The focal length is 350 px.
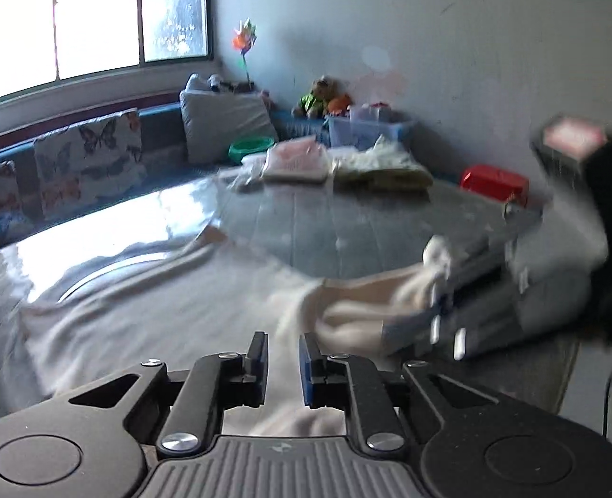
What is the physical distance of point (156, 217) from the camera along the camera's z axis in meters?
0.53

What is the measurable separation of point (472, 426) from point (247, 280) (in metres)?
0.33

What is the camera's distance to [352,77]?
1974 mm

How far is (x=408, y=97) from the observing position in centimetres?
178.1

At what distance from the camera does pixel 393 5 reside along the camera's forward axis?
1.59 m

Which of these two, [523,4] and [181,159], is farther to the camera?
[181,159]

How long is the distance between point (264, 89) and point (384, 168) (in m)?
2.24

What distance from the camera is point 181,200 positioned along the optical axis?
597 mm

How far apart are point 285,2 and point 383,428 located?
2.69 metres

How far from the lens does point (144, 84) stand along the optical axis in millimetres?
2322

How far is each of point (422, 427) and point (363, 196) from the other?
0.55 metres

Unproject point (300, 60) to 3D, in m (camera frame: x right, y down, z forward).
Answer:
(-0.026, -1.308, 2.192)

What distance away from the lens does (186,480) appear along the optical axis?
0.151ft

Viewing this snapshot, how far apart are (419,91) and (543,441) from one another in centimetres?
198.3

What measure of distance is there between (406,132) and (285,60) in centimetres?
116.3

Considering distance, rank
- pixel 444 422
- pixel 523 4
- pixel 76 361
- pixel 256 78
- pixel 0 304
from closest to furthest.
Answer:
1. pixel 444 422
2. pixel 76 361
3. pixel 0 304
4. pixel 523 4
5. pixel 256 78

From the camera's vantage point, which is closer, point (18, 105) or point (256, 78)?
point (18, 105)

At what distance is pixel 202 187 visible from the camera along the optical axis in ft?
2.13

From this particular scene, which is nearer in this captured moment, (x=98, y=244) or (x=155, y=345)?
(x=155, y=345)

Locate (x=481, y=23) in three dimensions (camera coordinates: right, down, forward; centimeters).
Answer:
(89.8, -111.2, 132.0)

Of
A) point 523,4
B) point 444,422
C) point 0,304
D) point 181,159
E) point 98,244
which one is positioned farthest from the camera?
point 181,159

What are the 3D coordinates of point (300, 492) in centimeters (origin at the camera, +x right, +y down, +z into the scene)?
(0.0, 3.9, 4.6)

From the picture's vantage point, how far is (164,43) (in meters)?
2.47
